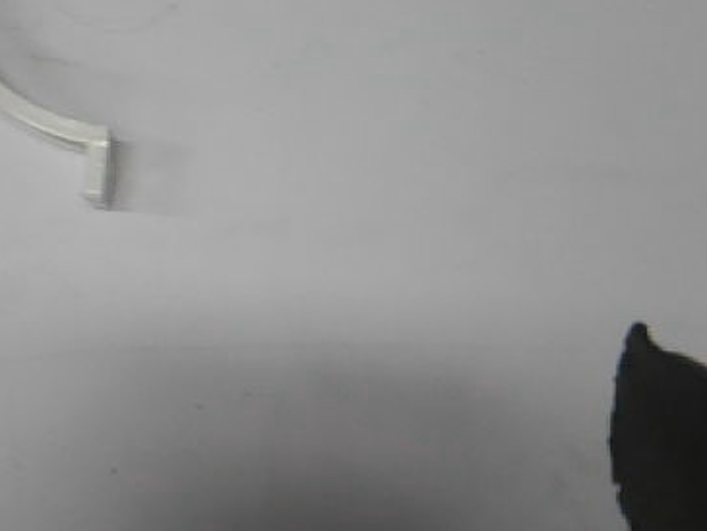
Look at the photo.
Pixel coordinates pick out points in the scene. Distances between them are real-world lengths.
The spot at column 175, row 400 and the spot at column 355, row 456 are 0.054 m apart.
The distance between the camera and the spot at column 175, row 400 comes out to 0.271 m.
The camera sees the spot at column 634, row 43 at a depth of 0.303 m.
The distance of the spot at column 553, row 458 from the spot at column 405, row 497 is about 0.044 m.
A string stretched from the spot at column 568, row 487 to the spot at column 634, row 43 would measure 0.137 m.
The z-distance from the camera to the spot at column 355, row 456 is 0.276 m.
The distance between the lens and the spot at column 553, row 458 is 0.284 m.
